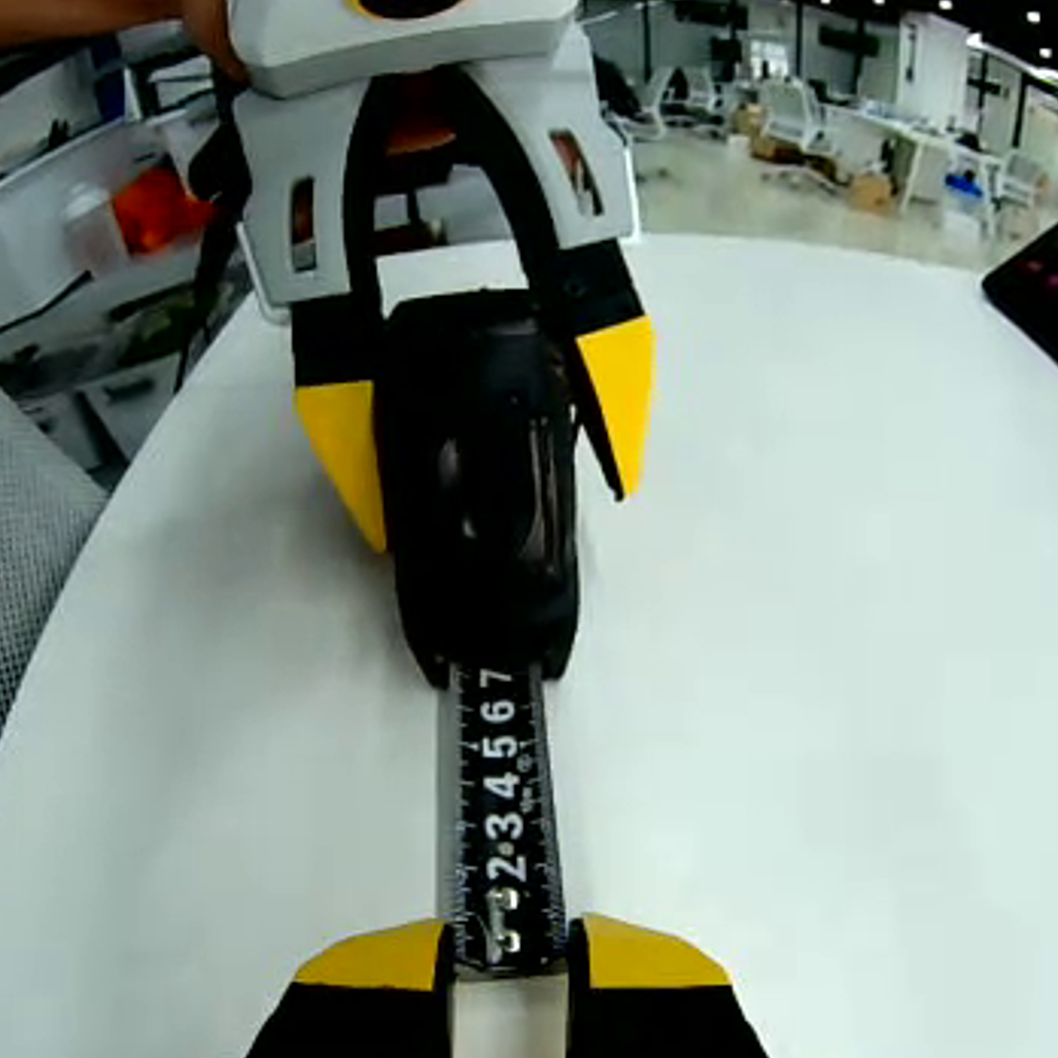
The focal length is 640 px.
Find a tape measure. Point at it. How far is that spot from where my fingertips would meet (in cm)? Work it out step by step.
Where the fingertips would meet: at (532, 898), depth ≈ 12.5 cm
Tape measure: at (509, 895), depth ≈ 12.2 cm
Ahead = object depth − fingertip depth = 12.2 − 12.5 = -0.3 cm
Right of the fingertips ≈ -0.5 cm
Down from the fingertips ≈ -0.3 cm
Distance = √(ahead² + right² + down²) = √((-0.3)² + (-0.5)² + (-0.3)²) = 0.7 cm
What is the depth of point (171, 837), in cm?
14.8
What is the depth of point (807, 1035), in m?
0.106
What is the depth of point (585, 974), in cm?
8.3
